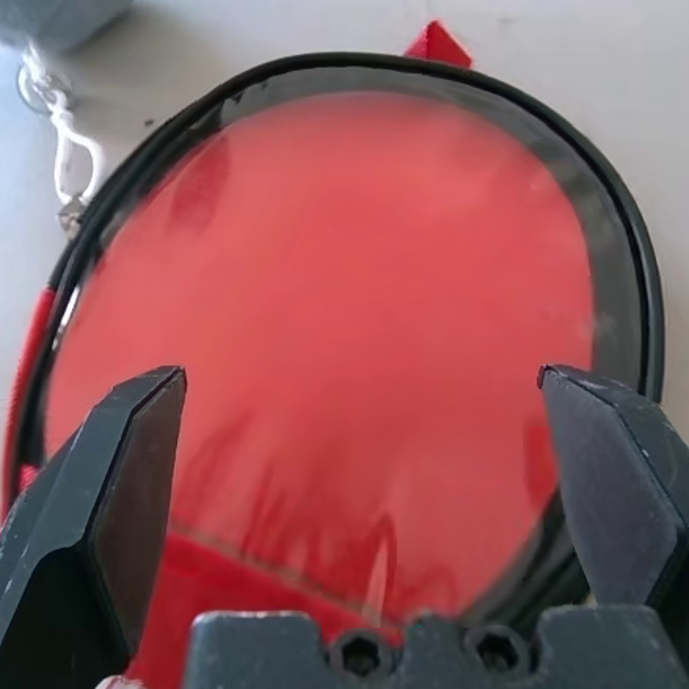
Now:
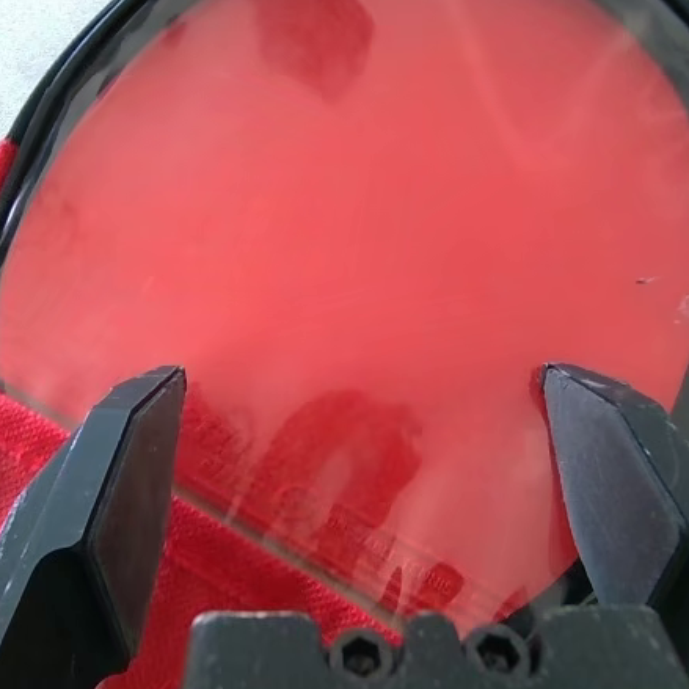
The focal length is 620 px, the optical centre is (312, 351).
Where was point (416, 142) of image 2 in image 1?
[417, 234]
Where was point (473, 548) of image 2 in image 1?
[454, 550]
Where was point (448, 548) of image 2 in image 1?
[434, 549]
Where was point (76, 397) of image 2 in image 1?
hidden
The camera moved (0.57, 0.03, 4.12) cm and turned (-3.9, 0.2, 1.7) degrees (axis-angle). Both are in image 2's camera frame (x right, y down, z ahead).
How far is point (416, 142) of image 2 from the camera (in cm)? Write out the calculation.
In image 1: (417, 234)
Lens distortion: small
Without the rotation = (417, 234) rotated by (3.9, -0.2, -1.7) degrees = (412, 187)
Parallax in y = 187 - 142 = 45 px
Pixels from centre = 187 - 351 = -164 px
Depth = (focal length * move down - pixels from centre * move ahead) / parallax = (620 * 0.03 - (-164) * 4.12) / 45 = (18.6 - (-675.68)) / 45 = 694.28 / 45 = 15.4 cm
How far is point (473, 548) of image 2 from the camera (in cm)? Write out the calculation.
In image 1: (454, 550)
Lens distortion: small
Without the rotation = (454, 550) rotated by (3.9, -0.2, -1.7) degrees = (454, 500)
Parallax in y = 500 - 548 = -48 px
Pixels from centre = 500 - 351 = 149 px
Depth = (focal length * move down - pixels from centre * move ahead) / parallax = (620 * 0.03 - 149 * 4.12) / (-48) = (18.6 - 613.88) / (-48) = -595.28 / (-48) = 12.4 cm
